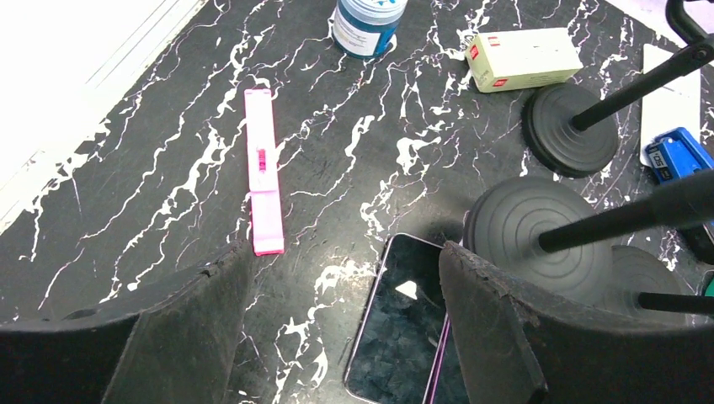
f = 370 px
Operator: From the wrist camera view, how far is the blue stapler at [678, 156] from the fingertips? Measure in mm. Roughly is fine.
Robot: 444 millimeters
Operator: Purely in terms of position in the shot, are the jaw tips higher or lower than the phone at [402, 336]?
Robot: higher
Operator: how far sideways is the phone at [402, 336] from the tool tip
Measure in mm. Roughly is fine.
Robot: 48 millimeters right
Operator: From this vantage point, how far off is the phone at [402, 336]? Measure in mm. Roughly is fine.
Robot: 318 millimeters
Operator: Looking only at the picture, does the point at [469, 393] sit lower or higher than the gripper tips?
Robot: lower
